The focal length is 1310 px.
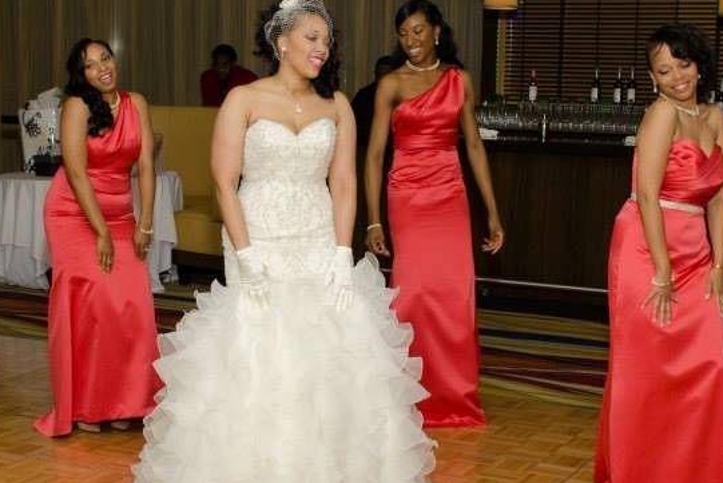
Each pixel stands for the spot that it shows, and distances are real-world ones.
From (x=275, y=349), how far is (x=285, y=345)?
32mm

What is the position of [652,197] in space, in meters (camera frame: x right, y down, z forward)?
(0.91, -0.14, 4.13)

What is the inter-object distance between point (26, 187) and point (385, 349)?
4.97m

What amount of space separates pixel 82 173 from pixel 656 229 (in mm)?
2250

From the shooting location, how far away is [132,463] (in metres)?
4.79

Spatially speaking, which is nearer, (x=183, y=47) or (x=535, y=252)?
(x=535, y=252)

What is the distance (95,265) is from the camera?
5191mm

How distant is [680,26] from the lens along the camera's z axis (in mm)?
4230

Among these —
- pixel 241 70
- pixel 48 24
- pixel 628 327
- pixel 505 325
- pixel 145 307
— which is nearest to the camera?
pixel 628 327

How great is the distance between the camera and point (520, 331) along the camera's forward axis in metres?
7.56

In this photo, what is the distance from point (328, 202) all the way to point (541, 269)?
3652 mm

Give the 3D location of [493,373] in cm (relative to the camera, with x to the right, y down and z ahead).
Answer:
(65, 65, 647)

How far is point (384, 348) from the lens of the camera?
4.21 metres

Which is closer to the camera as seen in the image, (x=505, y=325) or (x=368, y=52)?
(x=505, y=325)

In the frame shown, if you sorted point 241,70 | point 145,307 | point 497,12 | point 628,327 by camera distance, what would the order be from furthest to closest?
point 241,70
point 497,12
point 145,307
point 628,327

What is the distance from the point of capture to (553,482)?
4694 millimetres

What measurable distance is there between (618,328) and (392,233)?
1440 mm

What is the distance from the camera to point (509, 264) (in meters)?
7.93

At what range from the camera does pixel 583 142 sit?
771 centimetres

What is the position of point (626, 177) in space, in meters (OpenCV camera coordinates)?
(1.52, -0.37, 7.55)

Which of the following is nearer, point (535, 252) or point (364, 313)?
point (364, 313)

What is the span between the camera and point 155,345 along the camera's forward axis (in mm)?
5360

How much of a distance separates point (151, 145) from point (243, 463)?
69.8 inches
